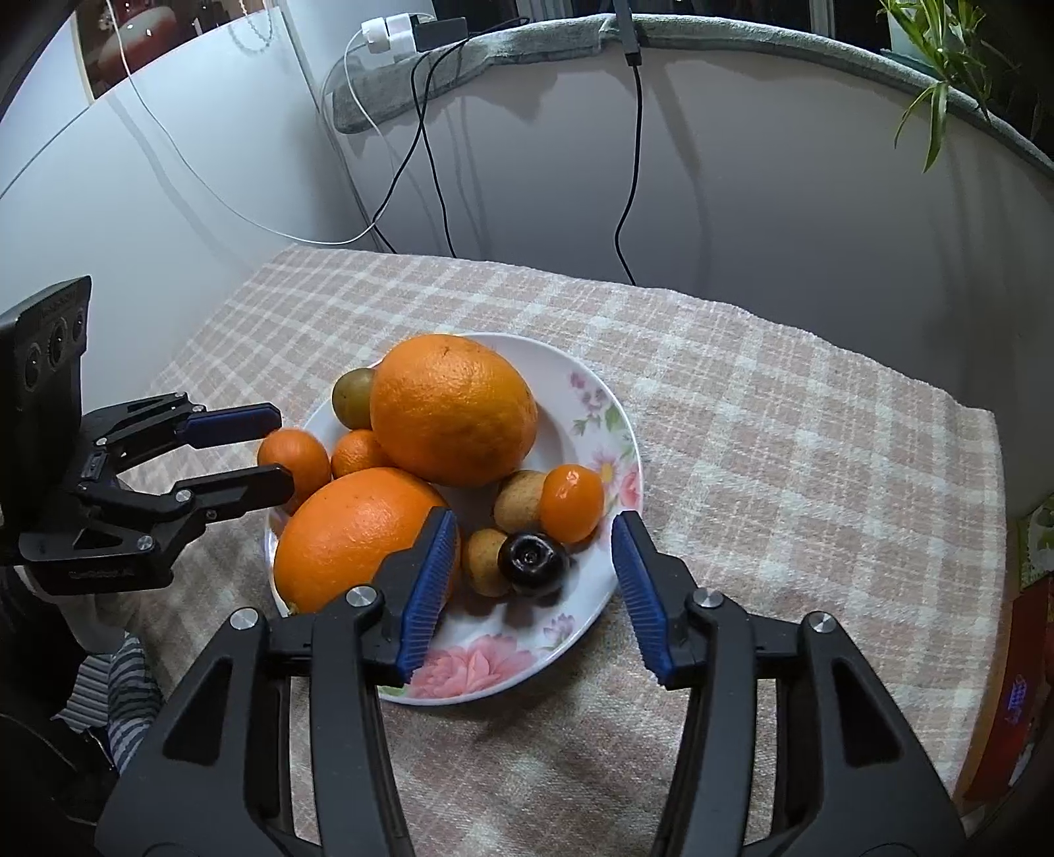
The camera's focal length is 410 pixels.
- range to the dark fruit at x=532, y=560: 128 mm
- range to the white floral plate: 129 mm
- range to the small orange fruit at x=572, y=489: 140 mm
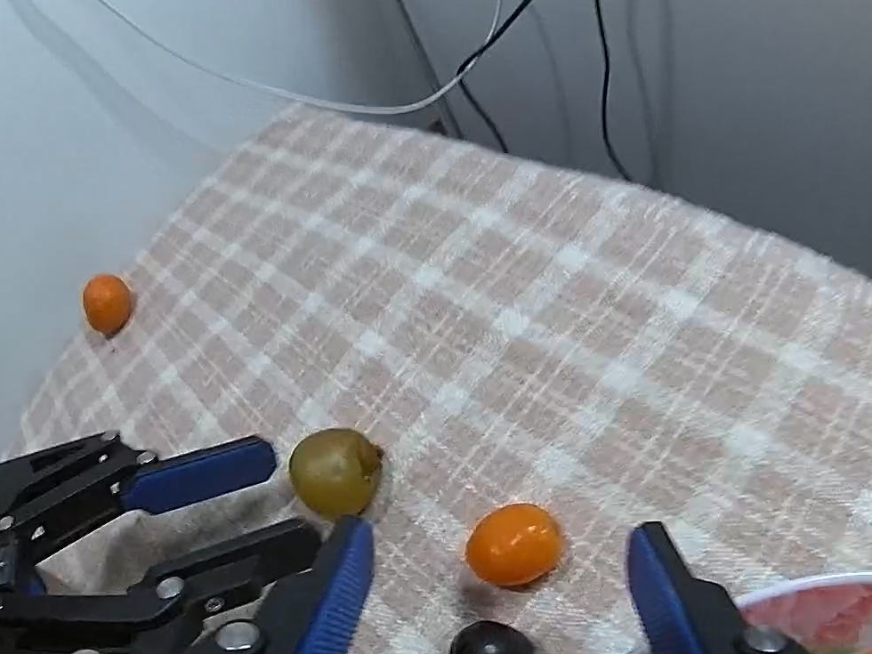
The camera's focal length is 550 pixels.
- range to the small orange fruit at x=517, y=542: 151 mm
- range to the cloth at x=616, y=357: 192 mm
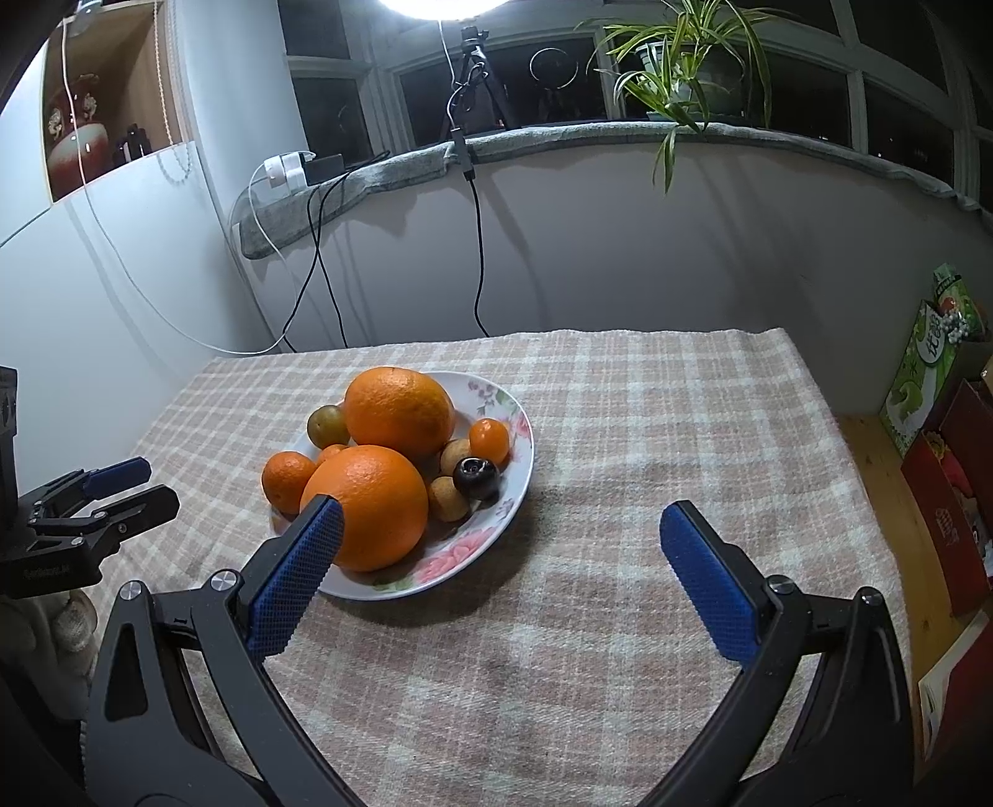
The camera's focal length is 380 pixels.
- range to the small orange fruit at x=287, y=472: 199 mm
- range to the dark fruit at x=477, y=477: 192 mm
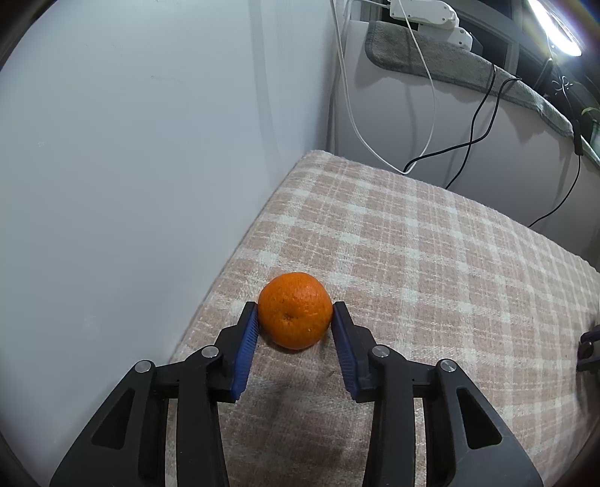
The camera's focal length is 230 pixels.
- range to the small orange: 104 mm
